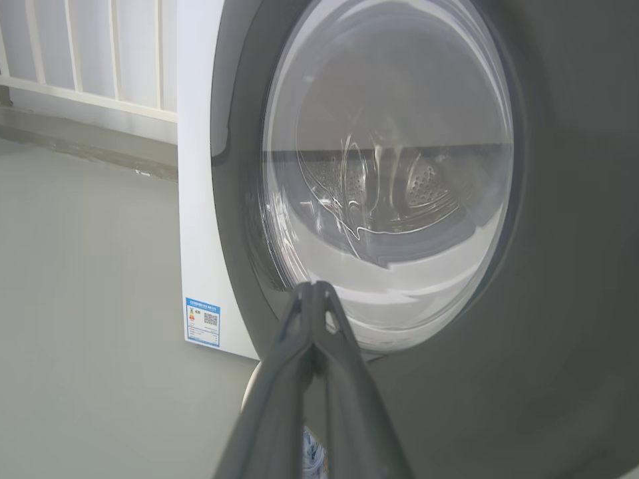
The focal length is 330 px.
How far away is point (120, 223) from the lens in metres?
1.029

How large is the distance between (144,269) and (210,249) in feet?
1.404

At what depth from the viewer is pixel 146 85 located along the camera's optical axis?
1.358m

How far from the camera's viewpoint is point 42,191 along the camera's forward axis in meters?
1.096

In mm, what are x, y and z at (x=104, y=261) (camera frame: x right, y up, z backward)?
(-563, -57, -852)

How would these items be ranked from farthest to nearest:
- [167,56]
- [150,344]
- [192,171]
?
[167,56] → [150,344] → [192,171]

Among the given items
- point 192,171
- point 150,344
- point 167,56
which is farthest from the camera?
point 167,56

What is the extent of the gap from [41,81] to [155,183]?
0.698 metres

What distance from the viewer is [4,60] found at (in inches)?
54.55

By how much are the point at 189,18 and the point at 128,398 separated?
584 mm

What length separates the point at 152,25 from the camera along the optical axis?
1.248m

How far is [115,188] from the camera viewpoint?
1.226 m

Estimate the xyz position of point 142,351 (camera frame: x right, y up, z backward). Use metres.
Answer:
(-0.347, -0.221, -0.632)

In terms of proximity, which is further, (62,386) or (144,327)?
(144,327)

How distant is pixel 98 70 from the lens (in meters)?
1.351

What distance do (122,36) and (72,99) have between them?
36.7cm

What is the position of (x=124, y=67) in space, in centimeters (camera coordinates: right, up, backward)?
(-78.3, 69.3, -133.4)

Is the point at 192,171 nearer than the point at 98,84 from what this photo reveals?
Yes

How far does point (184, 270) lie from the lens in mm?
564

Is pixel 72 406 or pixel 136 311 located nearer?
pixel 72 406

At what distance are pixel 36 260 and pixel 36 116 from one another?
1.154 metres

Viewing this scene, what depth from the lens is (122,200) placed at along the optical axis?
1.154 m

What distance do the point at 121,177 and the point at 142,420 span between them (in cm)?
109.2
